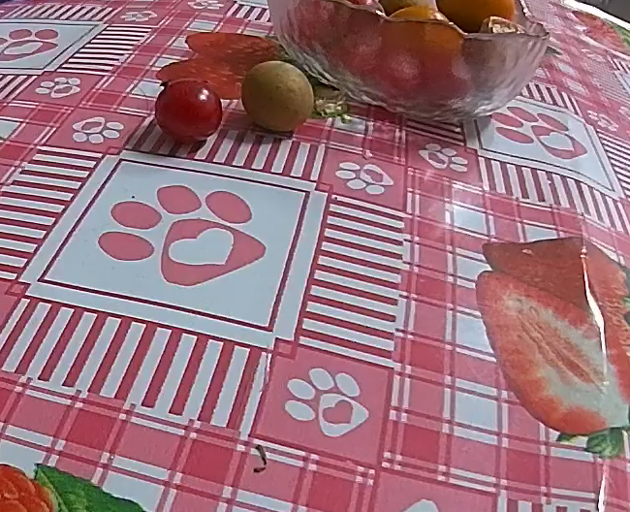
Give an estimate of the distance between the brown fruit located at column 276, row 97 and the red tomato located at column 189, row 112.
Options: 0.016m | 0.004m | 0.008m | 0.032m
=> 0.032m
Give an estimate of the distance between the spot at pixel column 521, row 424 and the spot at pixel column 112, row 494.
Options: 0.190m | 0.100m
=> 0.100m
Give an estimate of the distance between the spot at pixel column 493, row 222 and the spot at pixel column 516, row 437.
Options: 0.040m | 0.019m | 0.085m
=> 0.085m
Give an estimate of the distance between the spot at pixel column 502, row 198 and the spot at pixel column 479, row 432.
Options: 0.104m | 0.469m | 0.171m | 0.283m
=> 0.104m
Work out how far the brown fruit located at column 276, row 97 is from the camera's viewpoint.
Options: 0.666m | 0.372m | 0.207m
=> 0.207m
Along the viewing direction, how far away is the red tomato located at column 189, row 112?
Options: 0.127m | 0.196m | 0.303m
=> 0.196m
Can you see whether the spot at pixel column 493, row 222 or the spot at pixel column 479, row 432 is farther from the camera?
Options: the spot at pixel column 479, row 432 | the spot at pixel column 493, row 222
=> the spot at pixel column 493, row 222
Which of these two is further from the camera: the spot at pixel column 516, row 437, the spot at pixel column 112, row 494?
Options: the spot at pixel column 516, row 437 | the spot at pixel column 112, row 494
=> the spot at pixel column 516, row 437
